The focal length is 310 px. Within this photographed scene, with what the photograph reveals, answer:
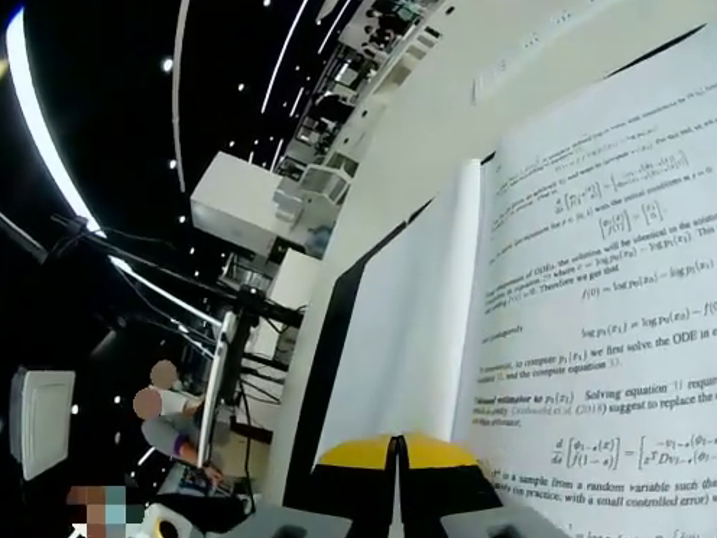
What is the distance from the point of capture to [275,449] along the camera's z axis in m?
0.418

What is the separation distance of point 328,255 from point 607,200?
533mm

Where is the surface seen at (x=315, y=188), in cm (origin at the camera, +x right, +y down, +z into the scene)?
(-48.7, -90.5, 333.3)

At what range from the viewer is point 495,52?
0.820ft

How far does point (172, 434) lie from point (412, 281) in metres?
1.721

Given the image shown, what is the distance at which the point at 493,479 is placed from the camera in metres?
0.071

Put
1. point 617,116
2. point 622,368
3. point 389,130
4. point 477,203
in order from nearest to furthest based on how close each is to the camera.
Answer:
point 622,368 < point 617,116 < point 477,203 < point 389,130

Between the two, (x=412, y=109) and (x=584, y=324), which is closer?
(x=584, y=324)

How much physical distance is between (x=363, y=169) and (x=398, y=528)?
63.2 cm

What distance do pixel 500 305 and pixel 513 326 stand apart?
0.039 ft

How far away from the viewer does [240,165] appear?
4389mm

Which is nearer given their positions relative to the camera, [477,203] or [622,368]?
[622,368]

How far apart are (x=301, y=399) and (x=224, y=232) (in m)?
4.778

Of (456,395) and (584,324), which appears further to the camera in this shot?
(456,395)

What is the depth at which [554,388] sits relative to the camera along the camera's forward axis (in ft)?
0.226

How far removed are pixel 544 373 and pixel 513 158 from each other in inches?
4.18

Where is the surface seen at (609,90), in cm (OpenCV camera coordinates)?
(10.6, -8.5, 8.3)

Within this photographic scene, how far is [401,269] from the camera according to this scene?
0.226m

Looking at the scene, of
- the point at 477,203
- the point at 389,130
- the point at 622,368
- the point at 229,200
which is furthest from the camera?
the point at 229,200

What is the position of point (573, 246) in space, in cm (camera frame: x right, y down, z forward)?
(7.0, -0.9, 8.2)

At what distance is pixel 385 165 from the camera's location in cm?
45.9

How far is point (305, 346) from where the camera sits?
46.3cm

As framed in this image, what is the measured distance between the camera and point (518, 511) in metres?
0.046
